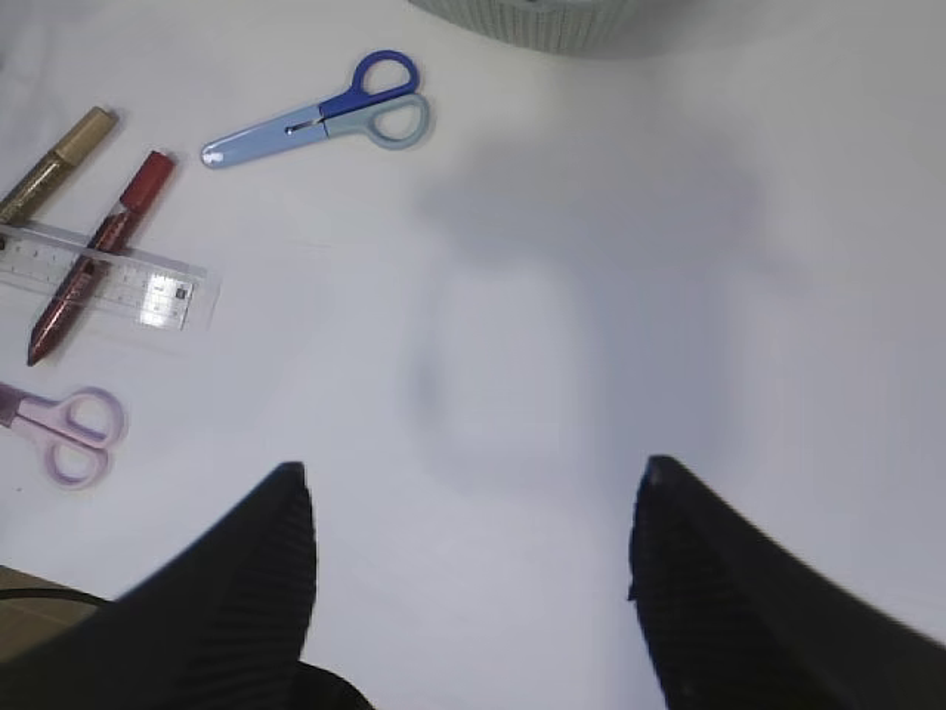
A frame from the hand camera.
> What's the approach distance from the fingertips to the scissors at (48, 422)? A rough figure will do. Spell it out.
twenty-four centimetres
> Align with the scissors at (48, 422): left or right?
left
